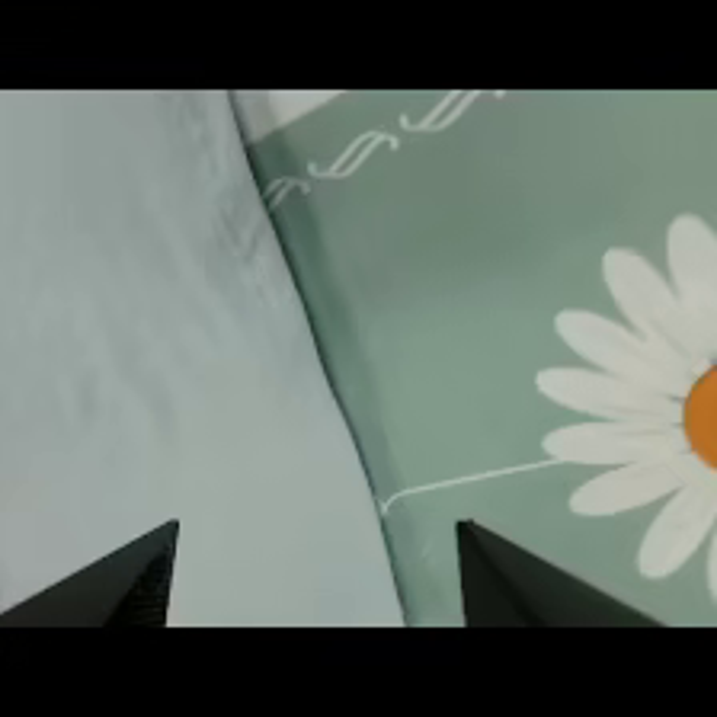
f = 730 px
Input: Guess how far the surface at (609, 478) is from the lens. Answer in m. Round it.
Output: About 0.23 m.
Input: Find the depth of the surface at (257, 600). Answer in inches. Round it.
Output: It's 13 in away.
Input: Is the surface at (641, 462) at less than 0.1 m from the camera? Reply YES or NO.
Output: NO
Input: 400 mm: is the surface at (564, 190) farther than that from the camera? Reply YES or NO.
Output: NO
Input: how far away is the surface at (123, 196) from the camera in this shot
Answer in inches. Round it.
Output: Around 12 in.
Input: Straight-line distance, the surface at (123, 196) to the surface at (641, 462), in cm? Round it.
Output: roughly 21 cm
